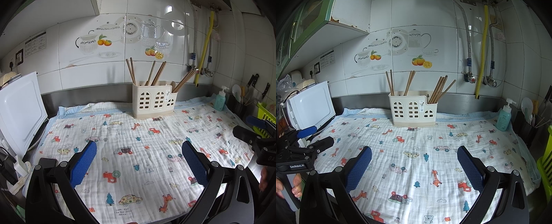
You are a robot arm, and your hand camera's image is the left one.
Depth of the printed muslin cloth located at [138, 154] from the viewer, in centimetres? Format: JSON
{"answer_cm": 28.5}
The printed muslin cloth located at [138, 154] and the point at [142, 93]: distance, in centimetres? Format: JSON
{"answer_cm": 21.7}
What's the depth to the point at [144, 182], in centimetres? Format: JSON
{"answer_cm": 21.2}
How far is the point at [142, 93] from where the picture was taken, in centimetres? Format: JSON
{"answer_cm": 38.6}
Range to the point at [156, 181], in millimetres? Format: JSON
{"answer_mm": 214}
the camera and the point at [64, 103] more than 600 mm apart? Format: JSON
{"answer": false}
